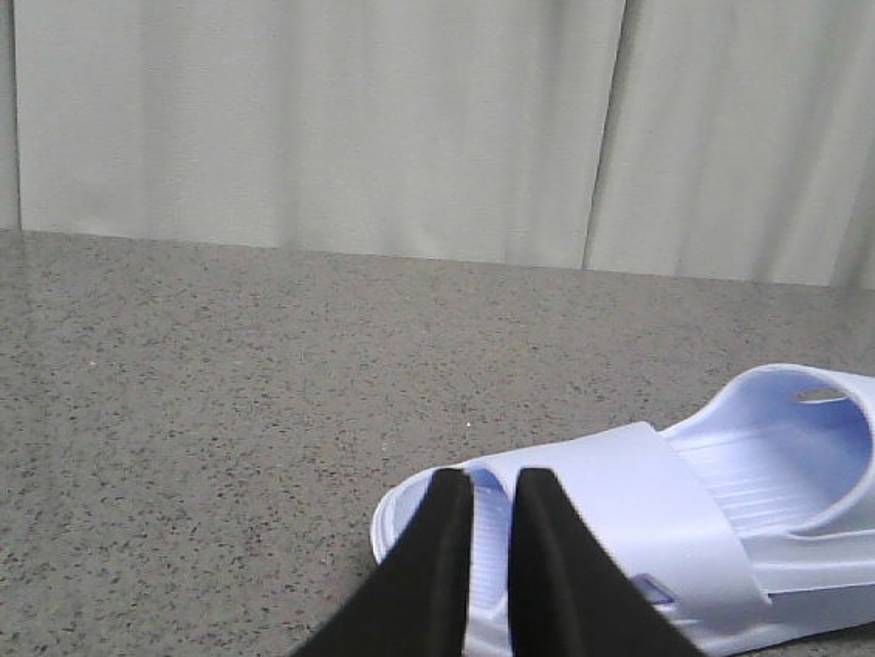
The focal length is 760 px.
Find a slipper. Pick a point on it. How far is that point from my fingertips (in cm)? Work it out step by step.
Where the fingertips would meet: at (493, 522), depth ~ 11.6 cm
Slipper: at (776, 518), depth ~ 30.1 cm
Forward = object depth - fingertip depth = 30.1 - 11.6 = 18.5 cm
Right of the fingertips ~ 11.0 cm
Down from the fingertips ~ 5.0 cm
Distance = sqrt(forward**2 + right**2 + down**2) = sqrt(18.5**2 + 11.0**2 + 5.0**2) = 22.1 cm
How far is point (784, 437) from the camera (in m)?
0.352
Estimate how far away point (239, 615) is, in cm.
27.5
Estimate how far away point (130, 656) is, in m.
0.253
